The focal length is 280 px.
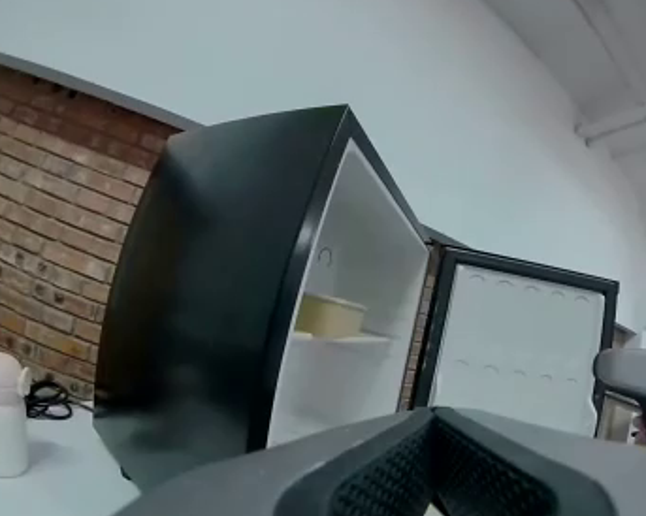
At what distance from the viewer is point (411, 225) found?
448 millimetres

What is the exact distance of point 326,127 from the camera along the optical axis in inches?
10.27

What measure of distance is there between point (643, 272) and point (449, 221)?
9.771 feet

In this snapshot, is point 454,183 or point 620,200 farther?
point 620,200

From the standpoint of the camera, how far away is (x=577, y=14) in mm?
967

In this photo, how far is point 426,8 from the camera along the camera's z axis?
43.08 inches

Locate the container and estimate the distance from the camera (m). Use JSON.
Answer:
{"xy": [326, 317], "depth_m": 0.344}

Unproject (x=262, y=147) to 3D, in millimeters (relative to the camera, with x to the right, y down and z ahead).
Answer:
(-66, -113, 300)

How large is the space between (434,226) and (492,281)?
1.837ft

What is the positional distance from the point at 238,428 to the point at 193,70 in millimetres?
986

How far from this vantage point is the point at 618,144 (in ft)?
4.96

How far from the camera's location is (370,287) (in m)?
0.61

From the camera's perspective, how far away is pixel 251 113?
870 millimetres

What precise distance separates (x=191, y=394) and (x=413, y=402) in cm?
40.6

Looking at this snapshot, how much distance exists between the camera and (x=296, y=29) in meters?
0.91

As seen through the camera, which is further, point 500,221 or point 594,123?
point 594,123

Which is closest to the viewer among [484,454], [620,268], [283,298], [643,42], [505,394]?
[484,454]

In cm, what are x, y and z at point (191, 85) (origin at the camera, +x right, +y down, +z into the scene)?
(-43.0, -50.8, 82.1)
